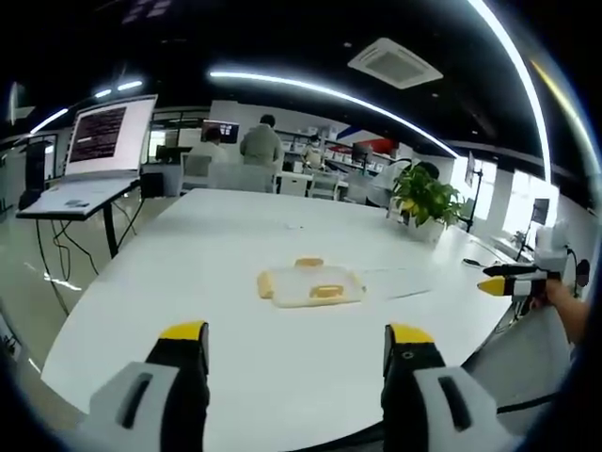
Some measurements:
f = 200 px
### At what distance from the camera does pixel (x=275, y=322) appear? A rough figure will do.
From the viewpoint of this photo, pixel (x=275, y=322) is 0.3 m away.

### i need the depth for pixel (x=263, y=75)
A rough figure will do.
From the viewpoint of this photo, pixel (x=263, y=75) is 3.2 m away.

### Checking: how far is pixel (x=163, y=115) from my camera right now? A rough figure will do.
The camera sees pixel (x=163, y=115) at a depth of 4.1 m.

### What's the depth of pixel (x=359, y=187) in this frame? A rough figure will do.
From where the picture was taken, pixel (x=359, y=187) is about 2.4 m away.

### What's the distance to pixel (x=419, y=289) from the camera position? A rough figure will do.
The distance from the camera to pixel (x=419, y=289) is 0.4 m.

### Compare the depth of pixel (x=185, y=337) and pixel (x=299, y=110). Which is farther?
Checking pixel (x=185, y=337) against pixel (x=299, y=110), the farther from the camera turns out to be pixel (x=299, y=110).

